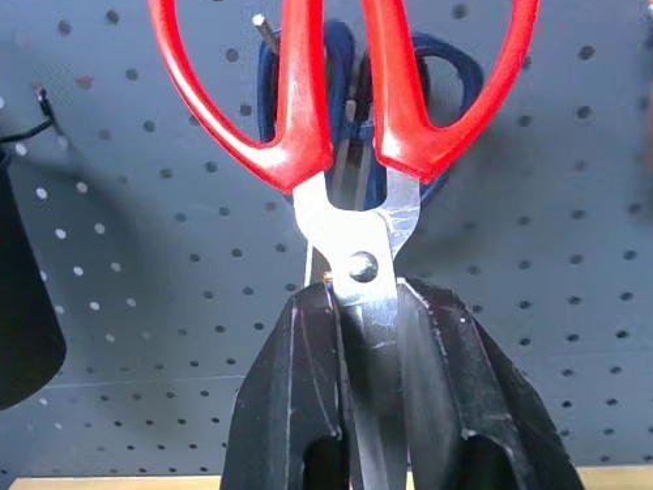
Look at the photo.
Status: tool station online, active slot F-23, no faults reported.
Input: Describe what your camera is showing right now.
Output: A pair of scissors with red handles is in front of a grey pegboard, with its blades between the black jaws of my gripper, and a dark blue-handled item hangs behind it.
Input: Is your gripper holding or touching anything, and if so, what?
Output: Yes, my gripper has the blades of the red-handled scissors between its jaws.
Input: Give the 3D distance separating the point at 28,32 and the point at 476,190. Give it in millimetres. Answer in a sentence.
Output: The Euclidean distance from the point at 28,32 to the point at 476,190 measures 211 millimeters.
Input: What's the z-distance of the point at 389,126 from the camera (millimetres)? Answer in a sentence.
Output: The point at 389,126 is at a depth of 102 millimeters.
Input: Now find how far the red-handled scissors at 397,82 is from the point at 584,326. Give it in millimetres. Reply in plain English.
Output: Straight-line distance, the point at 584,326 to the red-handled scissors at 397,82: 213 millimeters.
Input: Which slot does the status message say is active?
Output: The active slot is F-23.
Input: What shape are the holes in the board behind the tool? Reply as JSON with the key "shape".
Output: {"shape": "round"}
